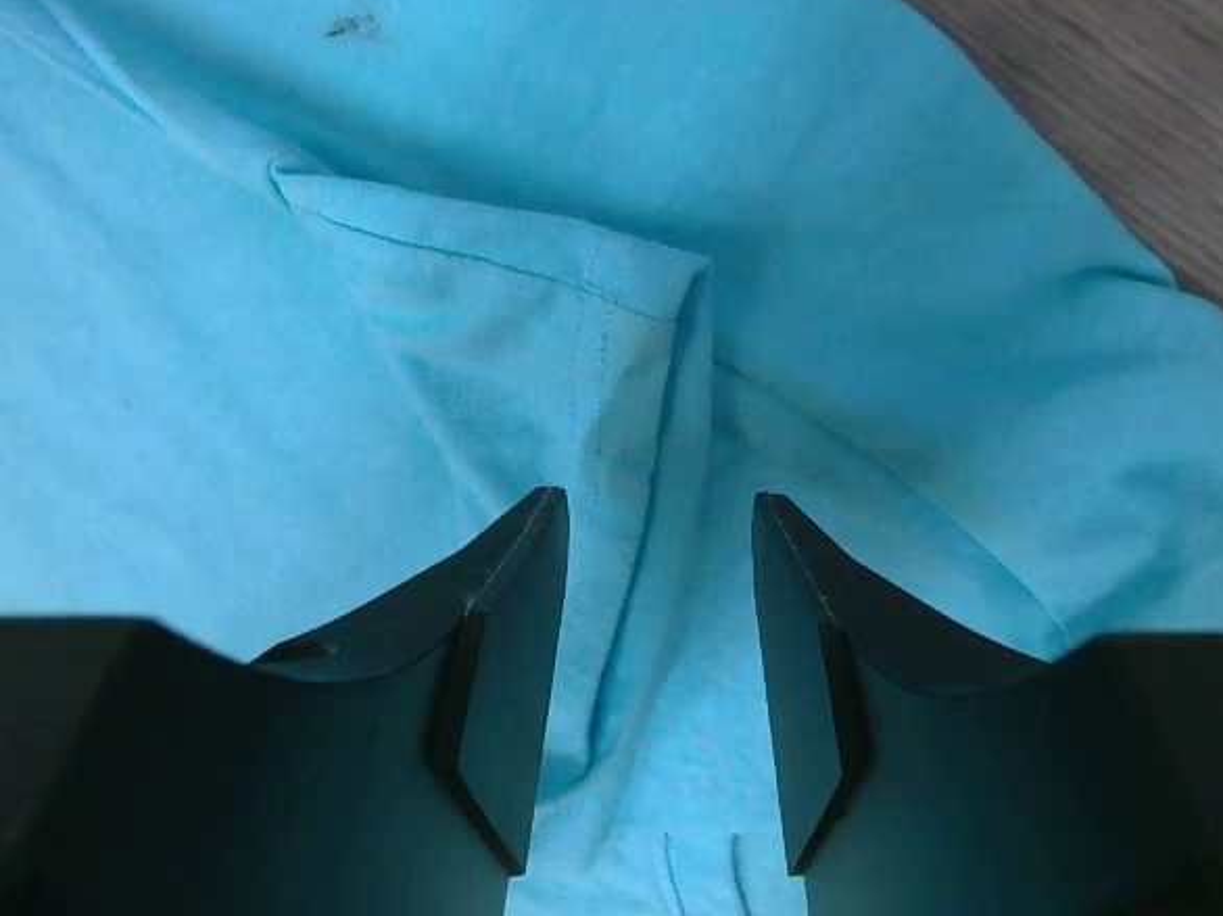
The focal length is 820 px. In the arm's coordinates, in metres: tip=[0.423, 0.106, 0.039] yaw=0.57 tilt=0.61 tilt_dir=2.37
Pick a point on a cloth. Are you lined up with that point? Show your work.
Cloth: pixel (410, 218)
Where the gripper would land if lowered straight down: (665, 492)
Gap right in the picture: about -0.045 m
Gap up in the picture: about 0.052 m
Picture right, in the arm's axes = (cos(yaw), sin(yaw)) = (cos(0.57), sin(0.57)) = (0.842, 0.540)
Picture up, in the arm's axes = (-sin(yaw), cos(yaw)) = (-0.540, 0.842)
Move = gap right * picture right + gap up * picture up = -0.045 * (0.842, 0.540) + 0.052 * (-0.540, 0.842) = (-0.066, 0.019) m
New position = tip + move = (0.423, 0.106) + (-0.066, 0.019) = (0.357, 0.125) m
Distance to move = sqrt((-0.066)^2 + 0.019^2) = 0.069 m
Lined up (within 0.02 m)? 0.069 >= 0.02, so no
